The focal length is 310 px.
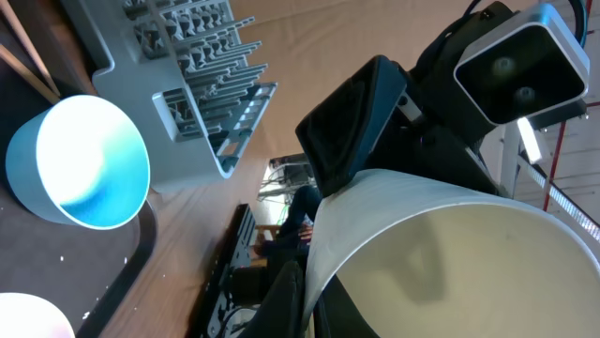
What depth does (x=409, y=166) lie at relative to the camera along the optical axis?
0.182 m

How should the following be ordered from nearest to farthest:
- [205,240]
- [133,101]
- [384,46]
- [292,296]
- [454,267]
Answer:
[292,296] → [454,267] → [133,101] → [205,240] → [384,46]

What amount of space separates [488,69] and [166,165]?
0.354 meters

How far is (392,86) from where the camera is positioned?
14.9 centimetres

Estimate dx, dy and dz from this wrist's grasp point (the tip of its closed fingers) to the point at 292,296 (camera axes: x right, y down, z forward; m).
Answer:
(-0.001, -0.005, -0.025)

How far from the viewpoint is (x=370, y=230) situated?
0.235 ft

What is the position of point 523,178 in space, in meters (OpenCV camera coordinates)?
(2.396, 0.100, 3.272)

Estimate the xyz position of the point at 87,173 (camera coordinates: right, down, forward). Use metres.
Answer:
(-0.216, 0.004, 0.303)

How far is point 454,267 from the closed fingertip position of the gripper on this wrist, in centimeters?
6.3

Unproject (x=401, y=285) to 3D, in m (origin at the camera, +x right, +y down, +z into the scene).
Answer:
(0.041, 0.048, 0.124)

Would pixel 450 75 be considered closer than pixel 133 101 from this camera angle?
Yes

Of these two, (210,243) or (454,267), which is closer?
(454,267)

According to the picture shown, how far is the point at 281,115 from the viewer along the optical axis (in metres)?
0.928

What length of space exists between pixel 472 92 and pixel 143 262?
0.363 m

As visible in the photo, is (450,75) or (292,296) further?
(450,75)

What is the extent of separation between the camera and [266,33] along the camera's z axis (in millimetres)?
808

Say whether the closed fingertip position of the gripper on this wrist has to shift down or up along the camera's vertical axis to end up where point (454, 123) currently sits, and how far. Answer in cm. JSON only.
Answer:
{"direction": "up", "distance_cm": 6.1}

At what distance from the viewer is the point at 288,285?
0.075 metres

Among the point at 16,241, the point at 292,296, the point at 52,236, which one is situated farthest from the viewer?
the point at 52,236

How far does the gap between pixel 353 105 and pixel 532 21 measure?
87 millimetres

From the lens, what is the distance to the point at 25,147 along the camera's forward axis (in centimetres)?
22.1

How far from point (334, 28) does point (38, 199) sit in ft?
2.435

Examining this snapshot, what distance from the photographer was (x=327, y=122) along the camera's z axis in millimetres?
158

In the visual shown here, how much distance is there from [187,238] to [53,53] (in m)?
0.287

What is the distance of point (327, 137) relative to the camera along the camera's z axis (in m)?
0.151

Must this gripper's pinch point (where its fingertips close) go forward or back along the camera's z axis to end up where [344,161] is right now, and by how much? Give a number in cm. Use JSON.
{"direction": "forward", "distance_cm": 3.0}

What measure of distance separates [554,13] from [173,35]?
1.594 ft
